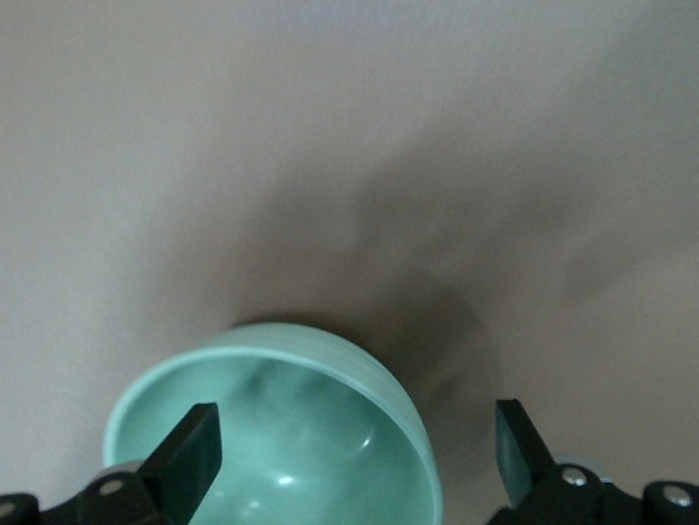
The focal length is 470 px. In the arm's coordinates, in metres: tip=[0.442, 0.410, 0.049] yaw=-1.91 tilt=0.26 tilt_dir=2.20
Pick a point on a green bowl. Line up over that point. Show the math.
Green bowl: at (324, 437)
Spot straight below the gripper: (368, 376)
Offset right in the picture ≈ -0.028 m
Offset up in the picture ≈ -0.054 m
Picture right, in the arm's axes = (cos(yaw), sin(yaw)) = (cos(-1.91), sin(-1.91)) = (-0.333, -0.943)
Picture up, in the arm's axes = (-sin(yaw), cos(yaw)) = (0.943, -0.333)
Move = offset right × picture right + offset up × picture up = -0.028 × (-0.333, -0.943) + (-0.054) × (0.943, -0.333) = (-0.042, 0.044) m
Goal = tip + move = (0.442, 0.410) + (-0.042, 0.044) = (0.400, 0.454) m
Length of the move = √((-0.042)² + 0.044²) = 0.061 m
Lined up to begin with (within 0.02 m)? 0.061 ≥ 0.02, so no
